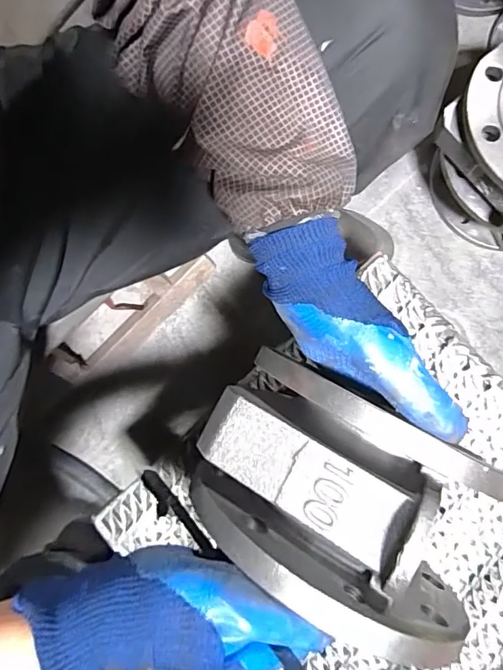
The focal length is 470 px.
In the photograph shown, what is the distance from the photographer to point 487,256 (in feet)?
2.125

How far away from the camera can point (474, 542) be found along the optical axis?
461 mm

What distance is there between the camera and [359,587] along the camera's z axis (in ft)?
0.956

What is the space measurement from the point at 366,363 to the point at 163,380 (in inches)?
19.90

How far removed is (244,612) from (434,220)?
0.577m

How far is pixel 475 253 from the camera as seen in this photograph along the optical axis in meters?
0.651

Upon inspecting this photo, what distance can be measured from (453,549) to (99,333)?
544 millimetres

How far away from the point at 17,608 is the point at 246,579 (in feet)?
0.392

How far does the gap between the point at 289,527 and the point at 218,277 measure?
1.487 ft

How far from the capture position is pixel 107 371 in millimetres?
723

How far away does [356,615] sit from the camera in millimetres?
263

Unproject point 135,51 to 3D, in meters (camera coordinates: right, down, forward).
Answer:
(-0.064, -0.160, 0.252)

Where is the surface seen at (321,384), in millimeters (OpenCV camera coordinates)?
(43, 27, 285)

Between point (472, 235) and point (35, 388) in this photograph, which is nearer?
point (472, 235)

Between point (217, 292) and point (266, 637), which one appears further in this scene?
point (217, 292)

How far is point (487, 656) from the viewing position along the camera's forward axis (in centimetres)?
45.6

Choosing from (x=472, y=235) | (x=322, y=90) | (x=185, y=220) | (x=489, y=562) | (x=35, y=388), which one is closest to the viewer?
(x=322, y=90)

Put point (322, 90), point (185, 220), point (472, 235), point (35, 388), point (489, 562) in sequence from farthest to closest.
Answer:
point (35, 388), point (472, 235), point (489, 562), point (185, 220), point (322, 90)

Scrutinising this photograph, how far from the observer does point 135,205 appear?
1.134 ft

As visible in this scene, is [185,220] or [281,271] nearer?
[281,271]

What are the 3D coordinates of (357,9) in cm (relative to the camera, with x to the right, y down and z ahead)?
(6.3, -19.6, 25.0)

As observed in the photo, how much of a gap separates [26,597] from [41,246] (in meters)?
0.213

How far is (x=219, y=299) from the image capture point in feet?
2.354
